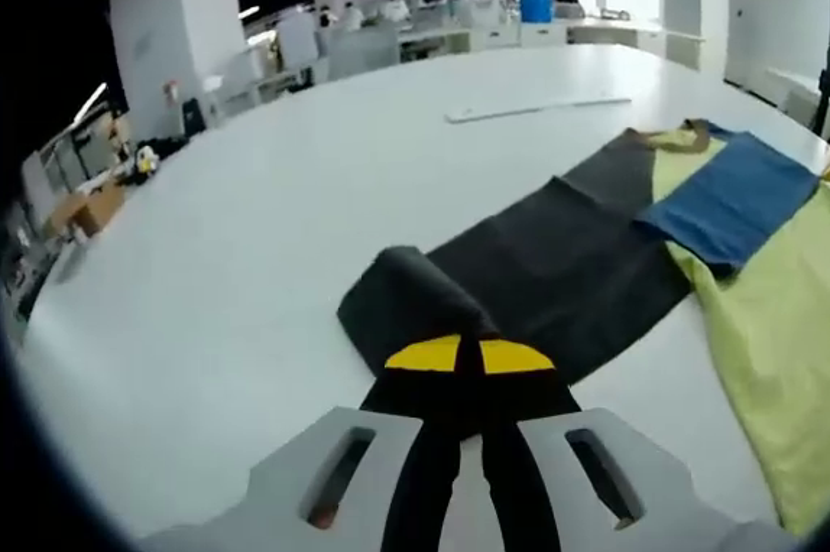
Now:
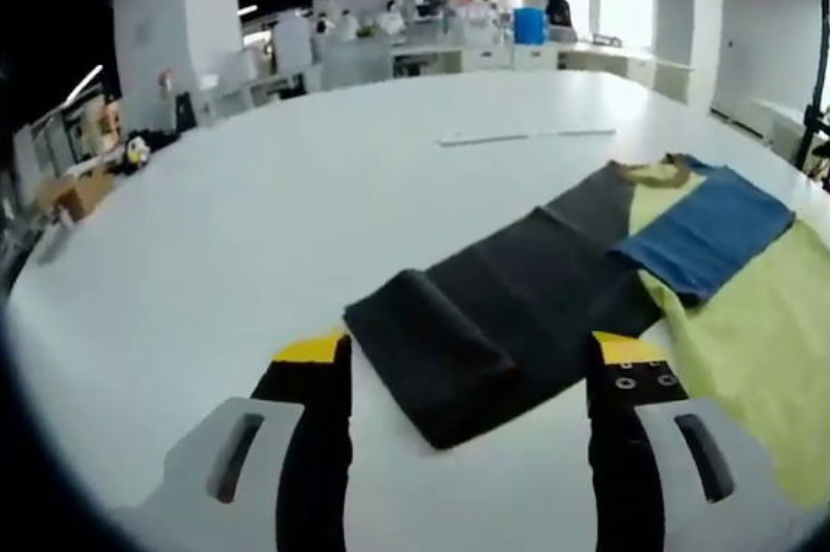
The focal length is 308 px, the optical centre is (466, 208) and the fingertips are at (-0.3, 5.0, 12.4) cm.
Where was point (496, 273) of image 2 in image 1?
[511, 249]
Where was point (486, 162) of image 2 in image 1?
[497, 136]
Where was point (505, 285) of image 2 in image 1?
[520, 262]
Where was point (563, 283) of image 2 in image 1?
[583, 258]
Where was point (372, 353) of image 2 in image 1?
[360, 341]
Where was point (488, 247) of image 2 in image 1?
[502, 222]
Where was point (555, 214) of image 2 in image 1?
[573, 184]
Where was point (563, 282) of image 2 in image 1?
[583, 256]
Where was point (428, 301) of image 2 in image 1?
[423, 281]
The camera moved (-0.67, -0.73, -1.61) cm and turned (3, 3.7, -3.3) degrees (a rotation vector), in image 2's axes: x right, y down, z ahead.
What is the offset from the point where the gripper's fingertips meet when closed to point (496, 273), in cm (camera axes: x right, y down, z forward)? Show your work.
Same point in image 1: (511, 249)
Lens distortion: small
Without the rotation = (511, 249) rotated by (-3, -3.7, 3.3) degrees = (488, 267)
Shift in x = 488 − 496 = -8 px, too small to triangulate
Depth ≈ 20.8 cm
Right of the camera = (x − centre x) × depth / focal length = (496 − 466) × 20.8 / 308 = 2.0 cm
Down from the camera = (y − centre y) × depth / focal length = (273 − 208) × 20.8 / 308 = 4.4 cm
From the fingertips = (right, down, depth) − fingertips = (2.0, 4.4, 20.8) − (-0.3, 5.0, 12.4) = (2.3, -0.6, 8.4) cm
Would closing now pinch that exact spot? no
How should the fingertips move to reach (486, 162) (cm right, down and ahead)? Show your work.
Same point in image 1: (497, 136)
Lens distortion: small
Without the rotation = (497, 136) rotated by (-3, -3.7, 3.3) degrees = (480, 154)
Shift in y = 154 − 162 = -8 px, too small to triangulate
Depth ≈ 36.1 cm
Right of the camera = (x − centre x) × depth / focal length = (486 − 466) × 36.1 / 308 = 2.3 cm
Down from the camera = (y − centre y) × depth / focal length = (162 − 208) × 36.1 / 308 = -5.4 cm
From the fingertips = (right, down, depth) − fingertips = (2.3, -5.4, 36.1) − (-0.3, 5.0, 12.4) = (2.6, -10.4, 23.7) cm
Would closing now pinch that exact spot? no
